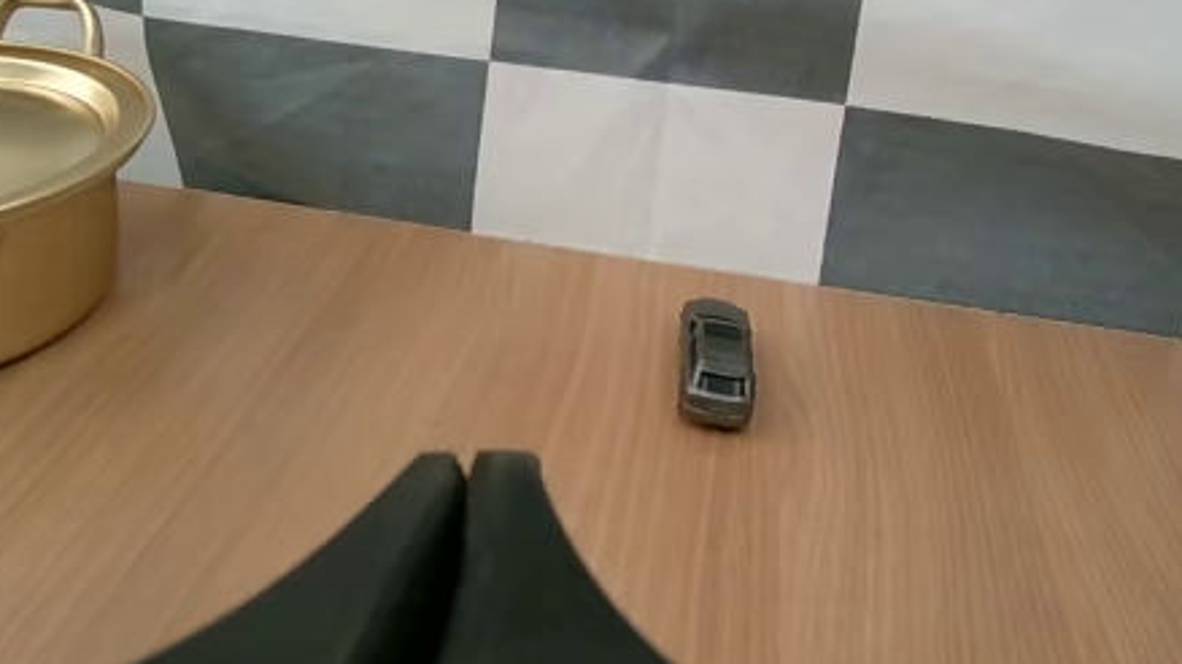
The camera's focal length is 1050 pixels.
(1) I'd like the distance from the camera to the car. A rough figure will do. Spell it out.
Solution: Thirty-six centimetres
(2) Would the car go between two walls 4.4 centimetres apart?
Solution: Yes
